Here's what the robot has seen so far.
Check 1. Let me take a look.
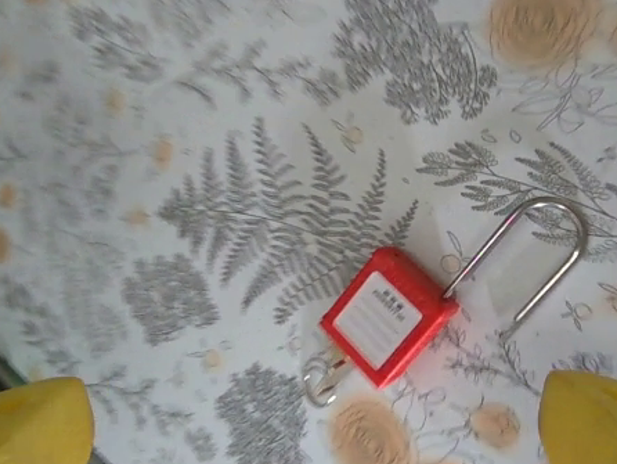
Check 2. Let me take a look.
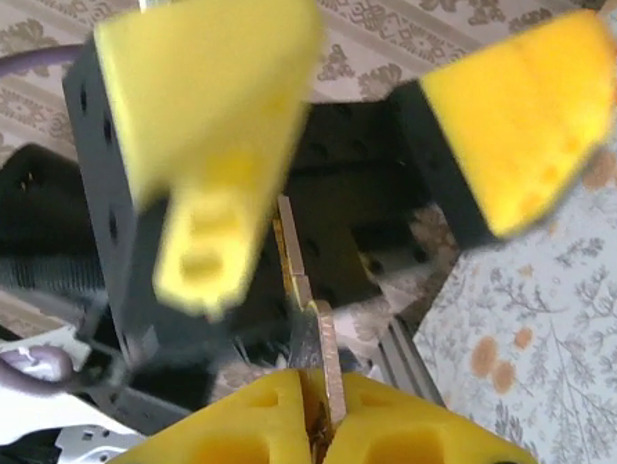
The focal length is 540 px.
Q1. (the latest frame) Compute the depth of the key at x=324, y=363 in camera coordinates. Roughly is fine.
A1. about 8 cm

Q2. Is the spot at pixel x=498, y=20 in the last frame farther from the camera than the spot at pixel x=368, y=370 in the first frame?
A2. yes

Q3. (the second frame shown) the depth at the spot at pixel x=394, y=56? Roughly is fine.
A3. about 65 cm

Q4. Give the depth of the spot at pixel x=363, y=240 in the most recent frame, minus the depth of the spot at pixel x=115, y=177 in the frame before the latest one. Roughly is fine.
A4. -17 cm

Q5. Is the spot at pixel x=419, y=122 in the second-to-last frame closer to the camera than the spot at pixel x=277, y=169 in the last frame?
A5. no

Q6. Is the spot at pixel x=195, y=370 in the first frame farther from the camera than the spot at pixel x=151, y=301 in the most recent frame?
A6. yes

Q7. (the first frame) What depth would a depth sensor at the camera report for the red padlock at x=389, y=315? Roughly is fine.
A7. about 22 cm

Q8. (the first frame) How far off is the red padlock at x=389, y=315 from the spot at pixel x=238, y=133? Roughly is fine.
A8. about 13 cm

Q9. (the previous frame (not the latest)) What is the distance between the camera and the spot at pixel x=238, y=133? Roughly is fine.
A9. about 29 cm

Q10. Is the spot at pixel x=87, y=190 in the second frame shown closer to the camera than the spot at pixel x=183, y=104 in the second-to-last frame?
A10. yes

